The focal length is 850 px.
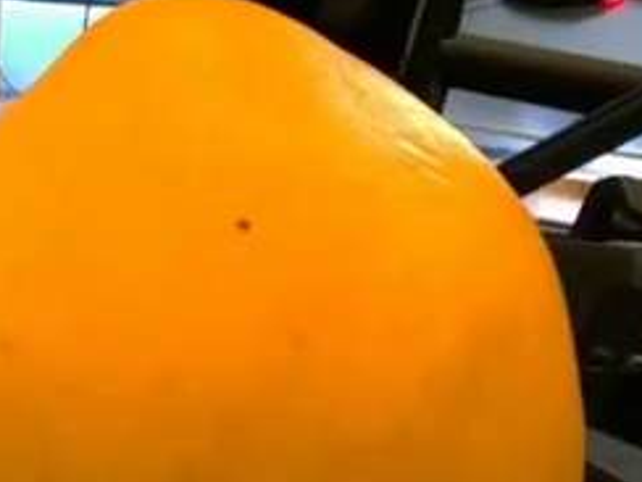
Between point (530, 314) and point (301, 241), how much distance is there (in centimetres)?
2.2

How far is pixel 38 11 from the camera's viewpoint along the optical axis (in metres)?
3.13

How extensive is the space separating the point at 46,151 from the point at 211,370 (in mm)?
25

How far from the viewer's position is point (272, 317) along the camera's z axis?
0.214 ft

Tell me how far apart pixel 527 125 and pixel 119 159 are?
864mm

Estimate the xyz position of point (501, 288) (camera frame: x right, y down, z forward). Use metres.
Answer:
(0.014, 0.004, 0.075)

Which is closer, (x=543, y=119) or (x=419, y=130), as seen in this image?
(x=419, y=130)

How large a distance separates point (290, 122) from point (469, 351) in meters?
0.02

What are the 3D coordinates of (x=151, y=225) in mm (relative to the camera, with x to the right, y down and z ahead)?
(-13, -1, 67)

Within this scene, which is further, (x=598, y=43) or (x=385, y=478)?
(x=598, y=43)

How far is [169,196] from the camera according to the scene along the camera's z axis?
6.8cm

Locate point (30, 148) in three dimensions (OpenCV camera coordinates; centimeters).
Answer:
(-2.6, -0.8, 7.3)

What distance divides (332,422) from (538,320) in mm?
22

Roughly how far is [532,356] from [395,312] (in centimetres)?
1.4

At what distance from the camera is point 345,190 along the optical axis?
7.1 centimetres

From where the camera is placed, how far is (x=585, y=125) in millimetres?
577

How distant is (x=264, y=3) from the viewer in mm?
153

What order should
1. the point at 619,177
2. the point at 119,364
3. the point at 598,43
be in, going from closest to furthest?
1. the point at 119,364
2. the point at 619,177
3. the point at 598,43

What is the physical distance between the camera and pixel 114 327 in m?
0.06

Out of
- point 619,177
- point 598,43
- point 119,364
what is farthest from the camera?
point 598,43

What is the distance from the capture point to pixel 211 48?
0.253 ft

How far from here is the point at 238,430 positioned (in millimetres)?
63

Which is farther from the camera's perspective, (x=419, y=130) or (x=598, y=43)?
(x=598, y=43)
